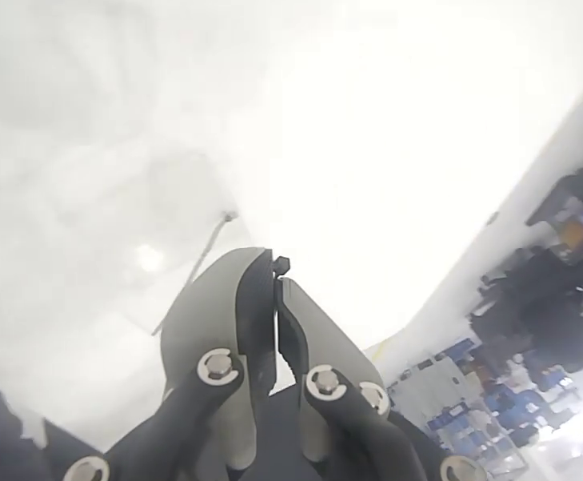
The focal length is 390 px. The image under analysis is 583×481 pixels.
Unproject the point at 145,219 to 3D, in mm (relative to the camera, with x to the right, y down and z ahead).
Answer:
(-92, -13, 242)

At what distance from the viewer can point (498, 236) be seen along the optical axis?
9.668 ft

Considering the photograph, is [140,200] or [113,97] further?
[140,200]

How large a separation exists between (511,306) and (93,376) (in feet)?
13.621

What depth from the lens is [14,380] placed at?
0.952 feet

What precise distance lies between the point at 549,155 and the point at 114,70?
2.648 m

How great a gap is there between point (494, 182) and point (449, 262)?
186mm

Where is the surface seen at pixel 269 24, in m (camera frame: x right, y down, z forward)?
(-0.011, -0.104, 0.195)

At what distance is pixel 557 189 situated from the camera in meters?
2.663

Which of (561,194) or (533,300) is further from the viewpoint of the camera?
(533,300)

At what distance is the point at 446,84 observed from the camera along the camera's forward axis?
29.3 centimetres

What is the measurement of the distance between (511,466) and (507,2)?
772.1 cm

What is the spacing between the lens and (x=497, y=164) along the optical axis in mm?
427

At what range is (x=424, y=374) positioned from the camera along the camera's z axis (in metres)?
5.769

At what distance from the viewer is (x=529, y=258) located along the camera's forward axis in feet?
12.223

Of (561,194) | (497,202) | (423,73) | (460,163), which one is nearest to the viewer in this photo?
(423,73)

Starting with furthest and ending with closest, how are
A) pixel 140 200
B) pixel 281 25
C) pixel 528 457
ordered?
pixel 528 457 > pixel 140 200 > pixel 281 25

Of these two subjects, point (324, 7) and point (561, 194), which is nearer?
point (324, 7)

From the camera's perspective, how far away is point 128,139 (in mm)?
200

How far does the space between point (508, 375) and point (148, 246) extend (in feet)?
25.147

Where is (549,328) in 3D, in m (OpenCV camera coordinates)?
(2.435, 0.823, 3.531)

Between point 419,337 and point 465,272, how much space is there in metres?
1.444

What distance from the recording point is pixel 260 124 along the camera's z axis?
236mm
